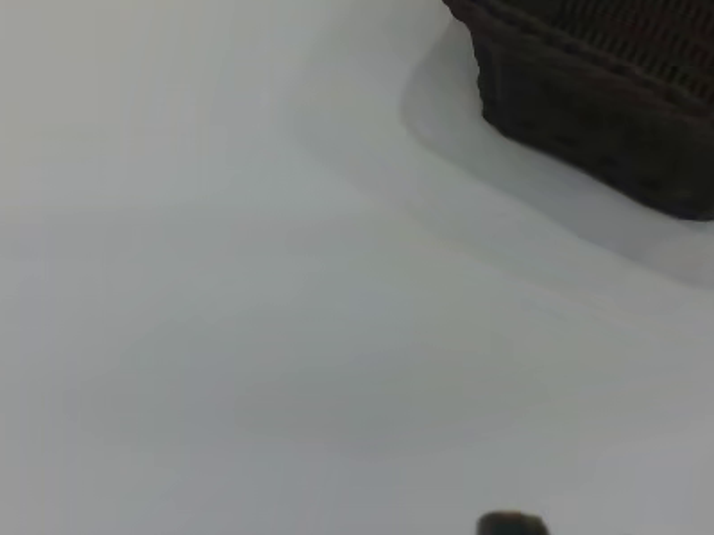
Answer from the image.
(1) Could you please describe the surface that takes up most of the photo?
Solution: It is a smooth, plain, pale surface, with some soft shadows on it.
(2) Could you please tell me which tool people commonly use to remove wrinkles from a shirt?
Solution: A clothes iron
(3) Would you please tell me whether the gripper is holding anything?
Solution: No, nothing can be seen held in the gripper.
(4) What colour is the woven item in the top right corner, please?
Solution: It is a very dark brown, almost black.
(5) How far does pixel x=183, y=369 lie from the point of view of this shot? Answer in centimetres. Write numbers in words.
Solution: fifty centimetres
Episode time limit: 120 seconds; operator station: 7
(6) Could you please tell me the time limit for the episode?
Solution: 120 seconds
